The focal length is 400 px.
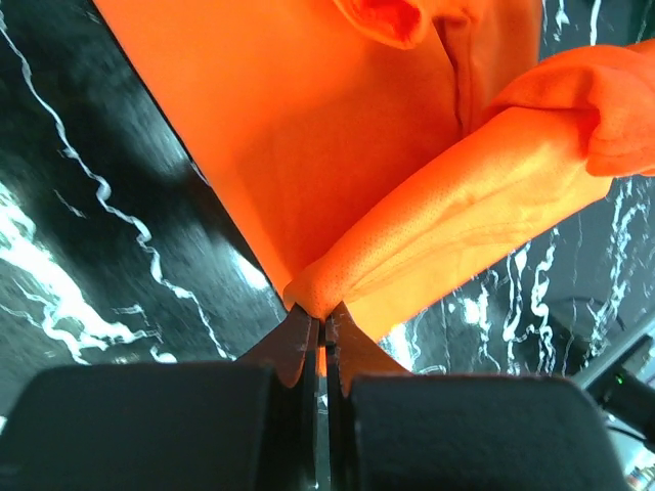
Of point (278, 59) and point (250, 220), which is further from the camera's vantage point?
point (250, 220)

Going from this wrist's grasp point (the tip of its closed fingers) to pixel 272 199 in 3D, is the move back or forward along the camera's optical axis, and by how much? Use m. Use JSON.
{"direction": "forward", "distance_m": 0.036}

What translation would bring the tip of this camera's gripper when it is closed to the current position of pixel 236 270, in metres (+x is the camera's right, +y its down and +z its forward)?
(-0.044, -0.009, 0.050)

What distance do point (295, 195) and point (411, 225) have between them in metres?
0.067

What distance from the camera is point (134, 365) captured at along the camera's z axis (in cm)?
3.5

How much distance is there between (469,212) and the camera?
0.553 feet

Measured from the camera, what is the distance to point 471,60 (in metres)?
0.200

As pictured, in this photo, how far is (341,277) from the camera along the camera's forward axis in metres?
0.127

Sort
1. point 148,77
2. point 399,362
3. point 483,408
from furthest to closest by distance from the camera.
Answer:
point 148,77, point 399,362, point 483,408

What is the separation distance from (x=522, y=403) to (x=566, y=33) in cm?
30.8

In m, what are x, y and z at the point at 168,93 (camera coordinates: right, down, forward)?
(-0.061, -0.060, 0.151)

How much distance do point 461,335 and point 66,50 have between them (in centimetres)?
31.0

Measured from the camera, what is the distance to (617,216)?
1.297 feet

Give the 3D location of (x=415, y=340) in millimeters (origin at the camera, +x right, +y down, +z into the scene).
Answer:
(64, 68, 297)

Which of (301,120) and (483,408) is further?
(301,120)

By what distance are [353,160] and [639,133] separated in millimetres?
117

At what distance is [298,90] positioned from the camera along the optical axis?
0.172 metres

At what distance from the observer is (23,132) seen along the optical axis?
0.136 metres

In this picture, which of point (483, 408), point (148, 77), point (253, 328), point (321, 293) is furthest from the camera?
point (253, 328)

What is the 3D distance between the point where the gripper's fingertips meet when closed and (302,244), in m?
0.054

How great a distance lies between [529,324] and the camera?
1.266 ft

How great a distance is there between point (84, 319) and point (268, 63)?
13.3 centimetres

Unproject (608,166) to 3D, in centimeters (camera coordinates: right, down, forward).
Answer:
(11.6, -3.5, 16.4)

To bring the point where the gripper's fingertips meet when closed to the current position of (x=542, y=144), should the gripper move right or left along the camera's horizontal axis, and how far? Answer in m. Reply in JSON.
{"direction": "right", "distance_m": 0.087}

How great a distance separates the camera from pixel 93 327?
0.173 meters

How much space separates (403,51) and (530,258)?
227mm

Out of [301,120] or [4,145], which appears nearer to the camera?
[4,145]
